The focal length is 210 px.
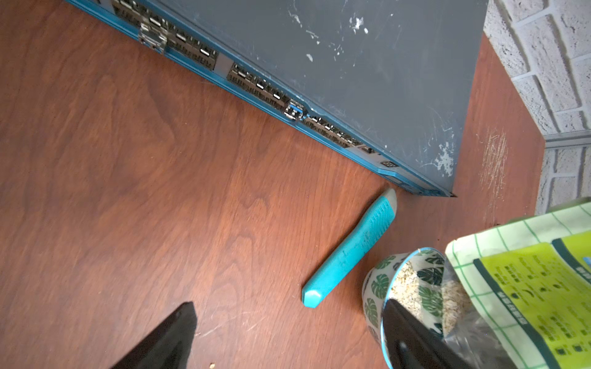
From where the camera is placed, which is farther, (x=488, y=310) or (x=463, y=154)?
(x=463, y=154)

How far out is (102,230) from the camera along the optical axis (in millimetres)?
132

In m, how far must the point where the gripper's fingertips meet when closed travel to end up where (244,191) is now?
0.101

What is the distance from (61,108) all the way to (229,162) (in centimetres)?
10.0

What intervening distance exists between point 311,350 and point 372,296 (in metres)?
0.083

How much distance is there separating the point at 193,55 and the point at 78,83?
0.069 m

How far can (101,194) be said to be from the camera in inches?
5.18

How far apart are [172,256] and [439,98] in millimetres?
296

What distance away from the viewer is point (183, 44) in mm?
131

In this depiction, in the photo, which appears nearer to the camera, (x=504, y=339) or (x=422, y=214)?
(x=504, y=339)

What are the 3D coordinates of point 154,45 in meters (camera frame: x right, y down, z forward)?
(-0.088, -0.088, 0.133)

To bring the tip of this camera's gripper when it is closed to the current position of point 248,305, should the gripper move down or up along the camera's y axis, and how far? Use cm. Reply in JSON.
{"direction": "down", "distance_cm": 4.3}

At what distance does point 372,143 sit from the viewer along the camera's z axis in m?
0.183

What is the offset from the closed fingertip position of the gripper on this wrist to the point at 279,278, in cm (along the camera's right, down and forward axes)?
(-1.1, 2.6, 9.7)

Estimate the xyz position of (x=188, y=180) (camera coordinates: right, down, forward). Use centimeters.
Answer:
(-7.7, -0.7, 15.5)

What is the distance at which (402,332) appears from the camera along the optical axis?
7.9 centimetres

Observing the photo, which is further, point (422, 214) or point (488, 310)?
point (422, 214)

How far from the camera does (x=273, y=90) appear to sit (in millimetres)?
151

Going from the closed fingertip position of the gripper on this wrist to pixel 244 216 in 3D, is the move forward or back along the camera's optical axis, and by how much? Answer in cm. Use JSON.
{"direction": "forward", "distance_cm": 8.0}

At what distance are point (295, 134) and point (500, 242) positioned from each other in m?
0.200

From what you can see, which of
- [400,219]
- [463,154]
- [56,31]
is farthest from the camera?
[463,154]

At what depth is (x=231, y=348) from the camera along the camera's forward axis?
174 millimetres

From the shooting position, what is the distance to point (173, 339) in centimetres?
7.2

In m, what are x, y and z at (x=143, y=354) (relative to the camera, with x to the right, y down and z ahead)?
(-0.044, 0.046, 0.062)

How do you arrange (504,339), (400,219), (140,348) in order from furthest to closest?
(400,219) → (504,339) → (140,348)

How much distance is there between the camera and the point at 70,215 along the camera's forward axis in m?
0.125

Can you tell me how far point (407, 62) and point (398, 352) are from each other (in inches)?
8.83
